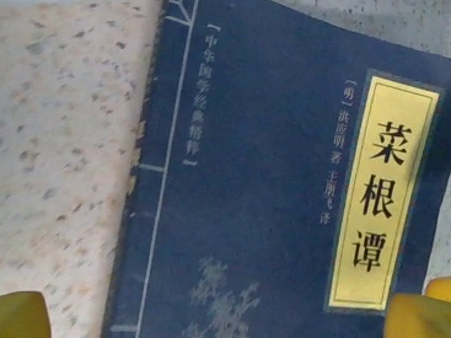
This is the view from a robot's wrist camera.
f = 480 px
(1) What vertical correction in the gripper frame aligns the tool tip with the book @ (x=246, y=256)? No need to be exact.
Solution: It's 0.04m down.
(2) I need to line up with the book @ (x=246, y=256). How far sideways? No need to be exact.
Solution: 0.01m to the right, approximately.
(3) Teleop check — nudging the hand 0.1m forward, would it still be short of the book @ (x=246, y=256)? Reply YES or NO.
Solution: NO
